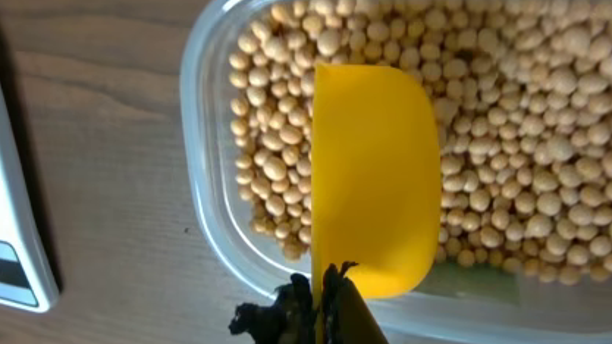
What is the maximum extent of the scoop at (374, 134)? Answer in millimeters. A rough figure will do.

59mm

